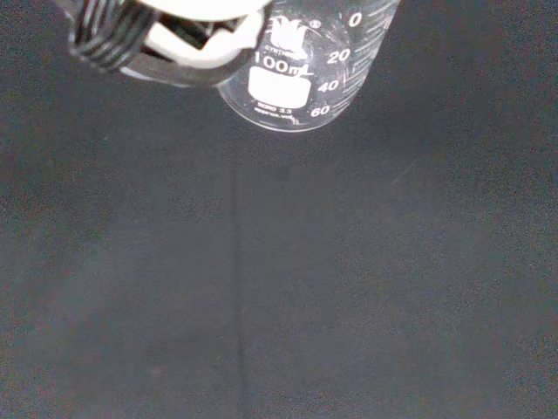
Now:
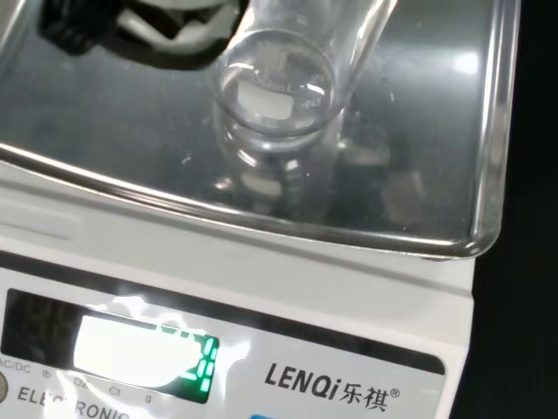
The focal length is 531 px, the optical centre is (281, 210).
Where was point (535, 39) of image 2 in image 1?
out of view
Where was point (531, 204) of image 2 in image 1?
out of view
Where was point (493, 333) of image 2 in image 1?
out of view
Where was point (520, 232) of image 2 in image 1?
out of view
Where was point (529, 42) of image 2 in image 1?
out of view
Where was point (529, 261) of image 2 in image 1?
out of view
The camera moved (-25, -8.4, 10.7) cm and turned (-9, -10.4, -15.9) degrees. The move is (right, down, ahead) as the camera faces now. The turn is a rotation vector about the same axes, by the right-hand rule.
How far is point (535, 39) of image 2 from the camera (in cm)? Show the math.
Match in image 1: out of view, so can't triangulate
Estimated depth ≈ 27.8 cm
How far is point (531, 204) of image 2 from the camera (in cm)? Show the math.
Match in image 1: out of view, so can't triangulate
Estimated depth ≈ 25.1 cm
